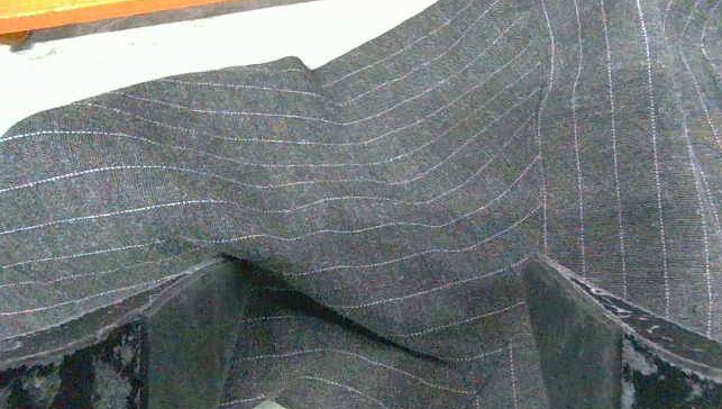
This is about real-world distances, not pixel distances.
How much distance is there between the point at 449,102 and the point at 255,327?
0.107 m

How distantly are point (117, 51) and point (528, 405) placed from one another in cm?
22.6

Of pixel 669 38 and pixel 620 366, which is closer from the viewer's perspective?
pixel 620 366

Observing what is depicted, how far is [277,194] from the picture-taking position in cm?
15.8

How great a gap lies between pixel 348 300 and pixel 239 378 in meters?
0.044

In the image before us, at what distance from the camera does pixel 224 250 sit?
143 mm

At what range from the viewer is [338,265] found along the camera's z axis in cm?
14.8

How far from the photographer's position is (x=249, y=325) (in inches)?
6.30

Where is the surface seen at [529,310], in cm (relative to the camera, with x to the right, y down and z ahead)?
(4.9, 3.1, 13.8)

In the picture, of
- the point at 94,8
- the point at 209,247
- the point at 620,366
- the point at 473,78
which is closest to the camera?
the point at 620,366

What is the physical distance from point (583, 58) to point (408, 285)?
9.7cm

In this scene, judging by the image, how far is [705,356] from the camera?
0.066 m

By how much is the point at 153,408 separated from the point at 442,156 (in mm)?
117

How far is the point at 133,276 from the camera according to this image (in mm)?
155

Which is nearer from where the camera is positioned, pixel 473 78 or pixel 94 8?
pixel 473 78

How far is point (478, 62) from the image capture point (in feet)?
0.615

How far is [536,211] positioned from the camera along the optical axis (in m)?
0.153

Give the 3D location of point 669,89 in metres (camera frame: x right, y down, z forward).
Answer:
(0.096, -0.036, 0.142)

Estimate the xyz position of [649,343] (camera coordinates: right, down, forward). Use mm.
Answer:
(47, 23, 75)

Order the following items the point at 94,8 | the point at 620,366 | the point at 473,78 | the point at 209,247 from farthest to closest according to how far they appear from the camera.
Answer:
the point at 94,8
the point at 473,78
the point at 209,247
the point at 620,366

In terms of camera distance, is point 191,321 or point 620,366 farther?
point 191,321

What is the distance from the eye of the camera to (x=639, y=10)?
14.9cm

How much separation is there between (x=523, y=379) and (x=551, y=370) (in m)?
0.031
